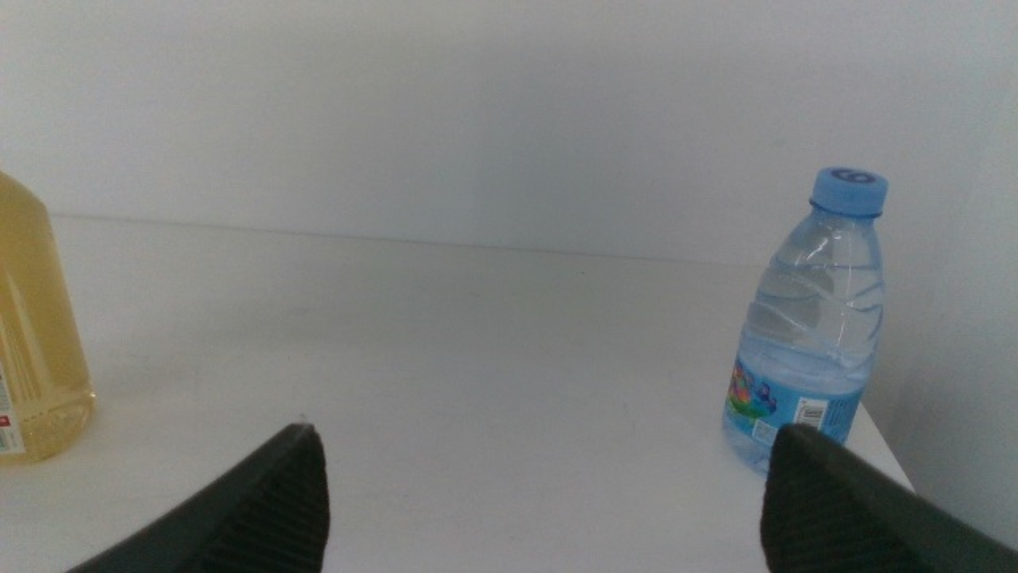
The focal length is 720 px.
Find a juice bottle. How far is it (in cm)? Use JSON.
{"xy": [32, 336], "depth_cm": 35.8}
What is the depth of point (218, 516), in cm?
8.6
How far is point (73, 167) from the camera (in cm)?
63.3
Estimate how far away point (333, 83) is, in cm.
58.6
